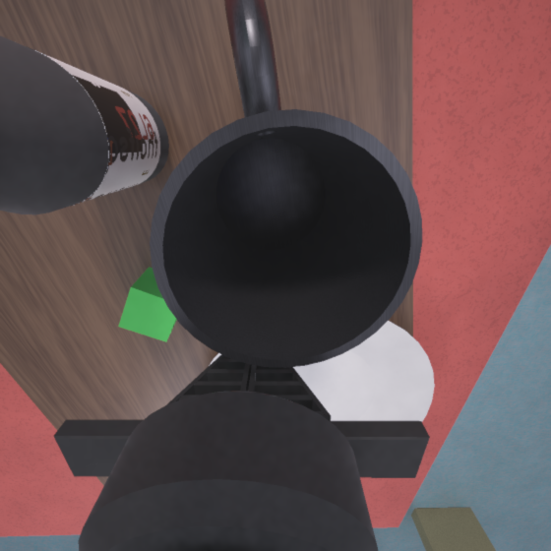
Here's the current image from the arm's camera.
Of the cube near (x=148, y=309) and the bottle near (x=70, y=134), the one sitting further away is the cube.
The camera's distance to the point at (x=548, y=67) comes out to 14.7 centimeters.
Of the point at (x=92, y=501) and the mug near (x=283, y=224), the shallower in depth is the mug near (x=283, y=224).
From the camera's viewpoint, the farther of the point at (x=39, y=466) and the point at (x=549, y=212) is the point at (x=39, y=466).
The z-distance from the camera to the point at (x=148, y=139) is 12.0 centimeters.
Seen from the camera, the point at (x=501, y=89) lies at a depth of 15.0 centimeters.
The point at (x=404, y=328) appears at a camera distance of 21.1 centimeters.
